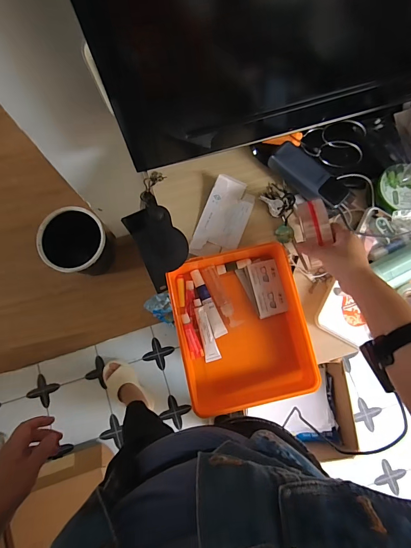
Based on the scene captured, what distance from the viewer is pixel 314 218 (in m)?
0.516

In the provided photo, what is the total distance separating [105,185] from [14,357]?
79.1cm

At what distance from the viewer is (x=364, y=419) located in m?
1.238

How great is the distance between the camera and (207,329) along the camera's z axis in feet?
1.903

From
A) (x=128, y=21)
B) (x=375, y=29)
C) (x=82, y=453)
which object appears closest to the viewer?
(x=128, y=21)

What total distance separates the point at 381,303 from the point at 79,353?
118.7 centimetres

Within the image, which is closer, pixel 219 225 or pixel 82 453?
pixel 219 225

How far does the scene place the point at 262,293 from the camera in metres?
0.593

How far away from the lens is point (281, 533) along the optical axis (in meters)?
0.182

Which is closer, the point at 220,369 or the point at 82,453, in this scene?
the point at 220,369

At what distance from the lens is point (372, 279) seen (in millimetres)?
429

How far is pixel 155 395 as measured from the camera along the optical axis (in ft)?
4.174

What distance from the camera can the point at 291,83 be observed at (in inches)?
27.26

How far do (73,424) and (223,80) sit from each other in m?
1.277

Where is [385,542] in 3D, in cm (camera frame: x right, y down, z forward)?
(9.5, 14.2, 17.3)

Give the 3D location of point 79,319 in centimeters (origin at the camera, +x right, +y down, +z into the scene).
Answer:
(-51.6, 18.7, 133.6)

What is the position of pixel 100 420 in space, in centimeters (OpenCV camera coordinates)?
(-41.0, 57.1, 127.4)

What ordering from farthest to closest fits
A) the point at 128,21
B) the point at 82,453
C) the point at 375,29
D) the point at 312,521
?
the point at 82,453, the point at 375,29, the point at 128,21, the point at 312,521

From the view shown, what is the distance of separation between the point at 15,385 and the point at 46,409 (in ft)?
0.530

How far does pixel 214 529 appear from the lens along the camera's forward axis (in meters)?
0.194

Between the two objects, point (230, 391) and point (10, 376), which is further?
point (10, 376)

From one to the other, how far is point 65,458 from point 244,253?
3.658 feet

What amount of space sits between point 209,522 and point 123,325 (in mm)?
1214
